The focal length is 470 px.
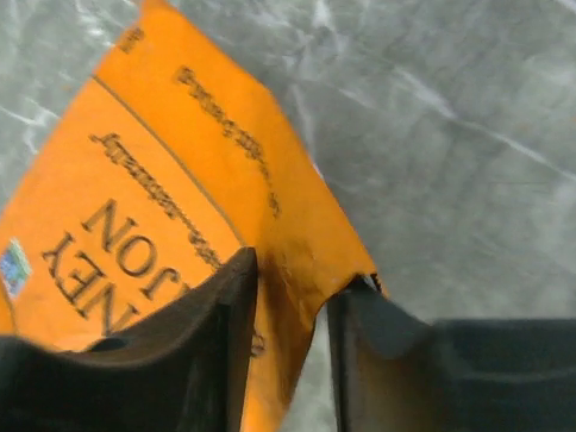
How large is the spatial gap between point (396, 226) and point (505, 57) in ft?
0.26

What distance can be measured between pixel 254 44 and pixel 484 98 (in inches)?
4.27

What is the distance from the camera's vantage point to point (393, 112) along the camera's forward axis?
189 mm

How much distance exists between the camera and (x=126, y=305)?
0.19m

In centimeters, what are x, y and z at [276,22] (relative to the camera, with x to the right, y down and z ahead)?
(-0.5, -9.1, 21.7)

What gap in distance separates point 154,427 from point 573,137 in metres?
0.17

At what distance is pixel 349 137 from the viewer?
19.6cm

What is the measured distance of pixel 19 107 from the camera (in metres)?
0.28

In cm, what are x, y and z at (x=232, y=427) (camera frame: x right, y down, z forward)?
(-1.2, 4.5, 10.2)

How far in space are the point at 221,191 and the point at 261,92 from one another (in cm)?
4.0

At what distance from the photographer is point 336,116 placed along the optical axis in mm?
200

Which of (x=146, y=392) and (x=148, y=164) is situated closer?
(x=146, y=392)

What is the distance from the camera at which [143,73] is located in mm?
200

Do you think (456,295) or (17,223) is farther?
(17,223)

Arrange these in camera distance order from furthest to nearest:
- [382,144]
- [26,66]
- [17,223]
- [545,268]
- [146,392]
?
1. [26,66]
2. [17,223]
3. [382,144]
4. [545,268]
5. [146,392]

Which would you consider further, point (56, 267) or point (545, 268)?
point (56, 267)

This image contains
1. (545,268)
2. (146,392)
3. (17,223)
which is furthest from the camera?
(17,223)

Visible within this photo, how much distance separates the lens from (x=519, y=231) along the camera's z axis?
0.17 m

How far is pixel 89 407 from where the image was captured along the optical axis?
4.4cm

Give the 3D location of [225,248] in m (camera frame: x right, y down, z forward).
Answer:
(-0.023, 0.012, 0.174)

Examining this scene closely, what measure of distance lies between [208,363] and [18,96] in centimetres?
26.9

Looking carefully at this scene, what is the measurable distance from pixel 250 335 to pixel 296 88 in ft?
0.39

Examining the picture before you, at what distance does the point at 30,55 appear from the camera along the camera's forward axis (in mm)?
283
